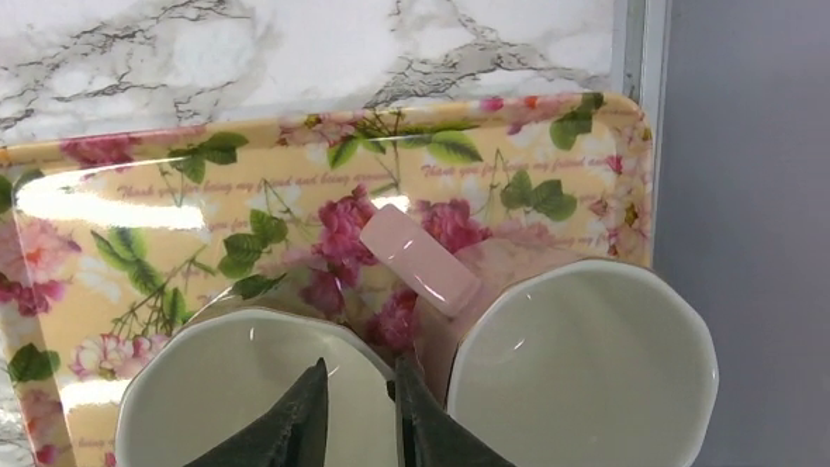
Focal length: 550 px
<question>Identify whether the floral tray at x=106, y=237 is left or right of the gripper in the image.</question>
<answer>Left.</answer>
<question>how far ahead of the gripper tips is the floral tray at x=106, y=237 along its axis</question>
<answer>10.3 centimeters.</answer>
